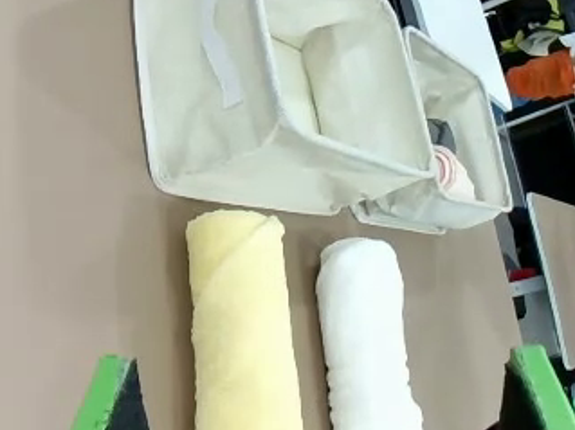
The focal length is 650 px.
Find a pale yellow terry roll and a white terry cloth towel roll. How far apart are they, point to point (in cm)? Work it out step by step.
Pale yellow terry roll: at (249, 423), depth ≈ 42.9 cm
White terry cloth towel roll: at (377, 414), depth ≈ 57.0 cm
Gap in the image plane ≈ 11.2 cm
Depth gap = 57.0 - 42.9 = 14.1 cm
Straight-line distance = sqrt(gap in the image plane^2 + depth gap^2) = sqrt(11.2^2 + 14.1^2) = 18.0 cm
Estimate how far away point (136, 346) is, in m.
0.444
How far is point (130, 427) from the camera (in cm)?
12.4
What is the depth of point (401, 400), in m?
0.583
